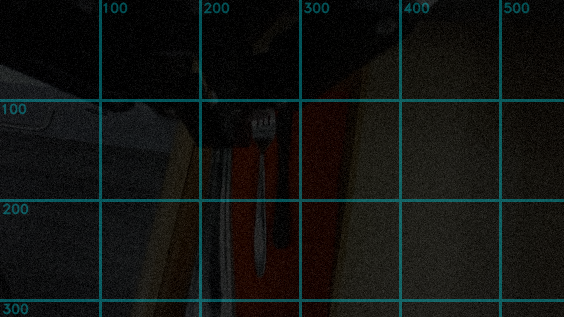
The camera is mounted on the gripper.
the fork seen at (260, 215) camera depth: 33.3 cm
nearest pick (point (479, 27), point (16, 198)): Point (479, 27)
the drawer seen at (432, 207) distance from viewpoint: 32.1 cm
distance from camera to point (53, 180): 122.0 cm
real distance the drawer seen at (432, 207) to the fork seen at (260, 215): 17.2 cm
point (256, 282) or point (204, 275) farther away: Point (256, 282)
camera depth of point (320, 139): 34.1 cm
